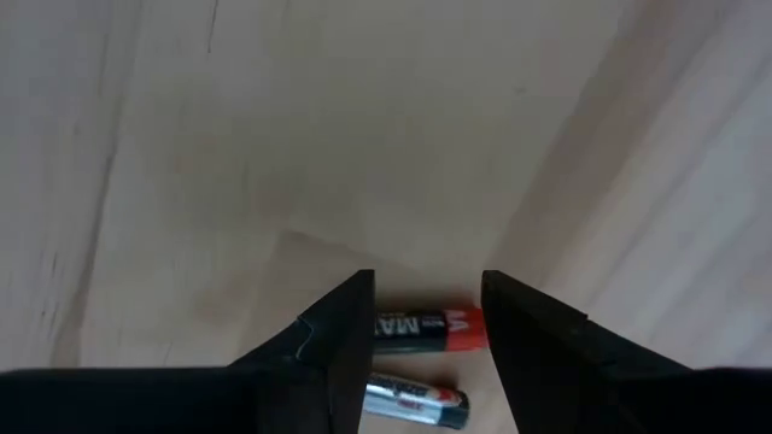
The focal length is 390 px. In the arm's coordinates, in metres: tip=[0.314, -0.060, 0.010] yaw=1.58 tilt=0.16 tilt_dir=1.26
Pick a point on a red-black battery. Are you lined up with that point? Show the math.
Red-black battery: pixel (428, 326)
Where the gripper would land: (413, 253)
Offset right in the image ~ 0.004 m
Offset up in the image ~ -0.021 m
Image right, in the arm's axes = (cos(yaw), sin(yaw)) = (cos(1.58), sin(1.58)) = (-0.009, 1.000)
Image up, in the arm's axes = (-sin(yaw), cos(yaw)) = (-1.000, -0.009)
Move = offset right * image right + offset up * image up = 0.004 * (-0.009, 1.000) + (-0.021) * (-1.000, -0.009) = (0.021, 0.004) m
New position = tip + move = (0.314, -0.060) + (0.021, 0.004) = (0.335, -0.056) m
Length of the move = sqrt(0.021**2 + 0.004**2) = 0.021 m
Lined up (within 0.02 m)? 0.021 >= 0.02, so no
